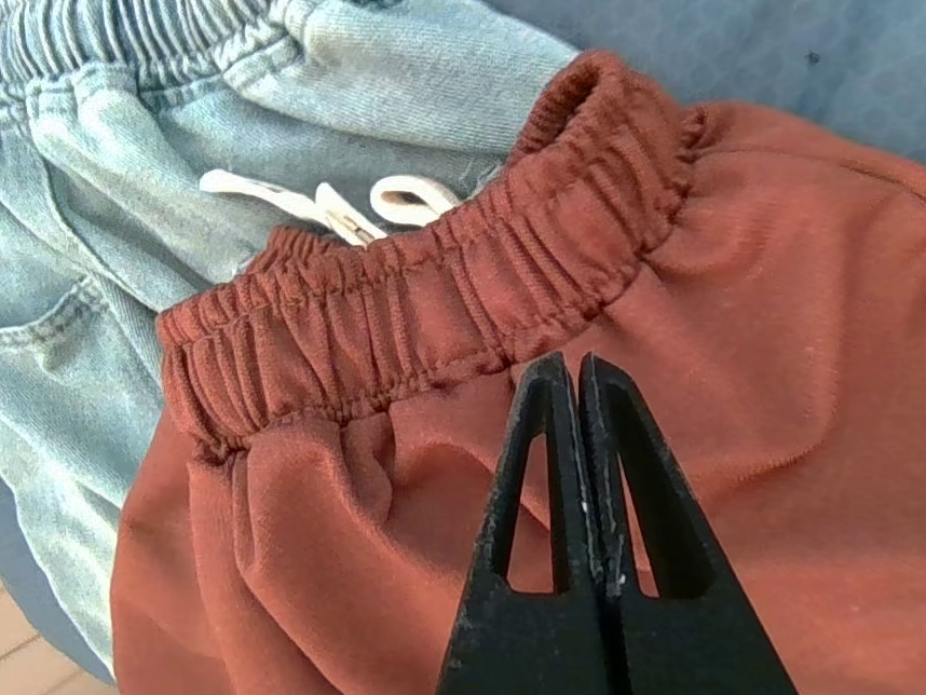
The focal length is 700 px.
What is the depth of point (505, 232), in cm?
15.9
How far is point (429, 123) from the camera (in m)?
0.207
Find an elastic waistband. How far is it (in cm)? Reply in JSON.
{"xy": [349, 327], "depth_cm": 16.0}
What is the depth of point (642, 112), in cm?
16.2
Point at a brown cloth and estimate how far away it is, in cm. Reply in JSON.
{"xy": [925, 397], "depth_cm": 16.6}
